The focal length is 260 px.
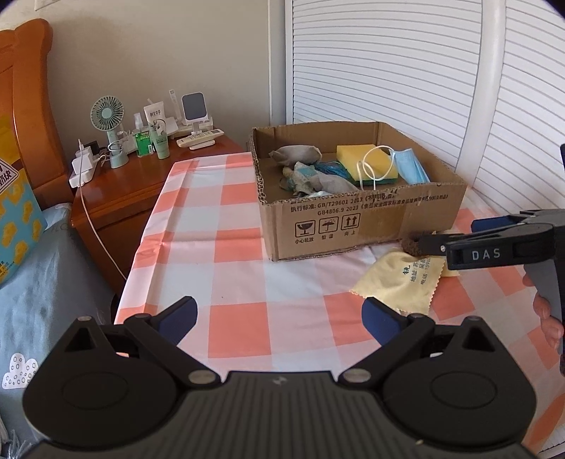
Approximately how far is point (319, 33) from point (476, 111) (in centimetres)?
57.8

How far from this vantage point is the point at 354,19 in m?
0.525

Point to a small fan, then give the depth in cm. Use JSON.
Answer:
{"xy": [108, 117], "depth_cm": 55.5}

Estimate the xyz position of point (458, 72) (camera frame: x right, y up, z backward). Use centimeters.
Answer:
(37.4, 34.4, -37.3)

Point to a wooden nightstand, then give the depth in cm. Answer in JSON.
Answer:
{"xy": [141, 184], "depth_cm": 54.5}

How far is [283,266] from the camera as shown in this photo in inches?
11.03

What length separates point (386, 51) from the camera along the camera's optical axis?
1.658 ft

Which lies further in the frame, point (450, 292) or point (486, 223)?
point (450, 292)

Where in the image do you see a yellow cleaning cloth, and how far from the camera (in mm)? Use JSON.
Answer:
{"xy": [403, 279], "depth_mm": 232}

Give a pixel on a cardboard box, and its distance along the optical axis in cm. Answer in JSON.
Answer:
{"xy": [357, 226], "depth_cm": 26.8}

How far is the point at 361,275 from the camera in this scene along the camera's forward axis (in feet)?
0.877

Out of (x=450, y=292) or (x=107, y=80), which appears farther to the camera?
(x=107, y=80)

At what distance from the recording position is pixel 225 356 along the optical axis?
0.206 meters

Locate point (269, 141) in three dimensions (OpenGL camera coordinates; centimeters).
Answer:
(-1.8, 16.6, -43.5)

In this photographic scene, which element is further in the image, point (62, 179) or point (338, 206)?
point (62, 179)

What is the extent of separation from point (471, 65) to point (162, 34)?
89.0cm

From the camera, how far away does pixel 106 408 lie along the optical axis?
0.041 meters

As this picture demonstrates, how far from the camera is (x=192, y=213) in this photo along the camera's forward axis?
13.84 inches

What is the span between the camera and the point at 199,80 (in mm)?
792

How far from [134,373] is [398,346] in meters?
0.077

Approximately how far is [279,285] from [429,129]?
20.75 inches
